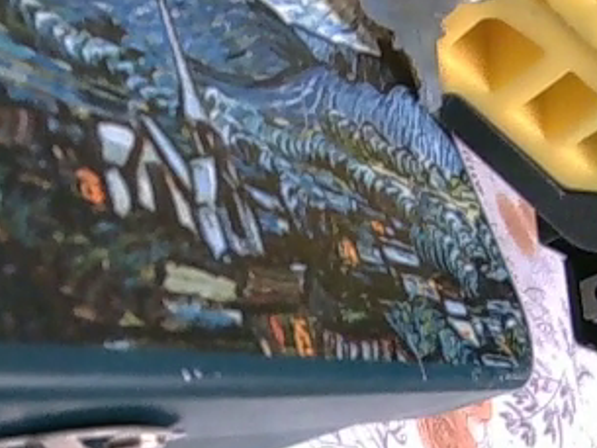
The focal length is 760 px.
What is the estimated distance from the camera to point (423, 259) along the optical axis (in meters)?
0.098

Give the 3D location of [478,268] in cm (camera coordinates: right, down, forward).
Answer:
(2.5, 0.6, 11.2)

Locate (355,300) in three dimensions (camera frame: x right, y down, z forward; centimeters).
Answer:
(0.5, 0.8, 7.8)

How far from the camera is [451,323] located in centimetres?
9.5

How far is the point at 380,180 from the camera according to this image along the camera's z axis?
0.099 metres

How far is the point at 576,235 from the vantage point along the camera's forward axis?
136mm

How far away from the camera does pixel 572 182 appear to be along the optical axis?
0.422 ft

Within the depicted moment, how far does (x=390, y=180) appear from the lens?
101 mm

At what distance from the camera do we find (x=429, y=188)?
111 mm

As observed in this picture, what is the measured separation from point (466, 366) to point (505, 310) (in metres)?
0.022

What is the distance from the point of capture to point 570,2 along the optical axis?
0.354 ft

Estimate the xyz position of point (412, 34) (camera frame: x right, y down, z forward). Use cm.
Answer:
(1.6, -2.7, 11.5)

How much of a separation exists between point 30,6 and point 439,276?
0.200 ft

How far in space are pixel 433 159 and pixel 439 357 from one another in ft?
0.126

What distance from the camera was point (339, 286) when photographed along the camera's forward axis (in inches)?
3.03
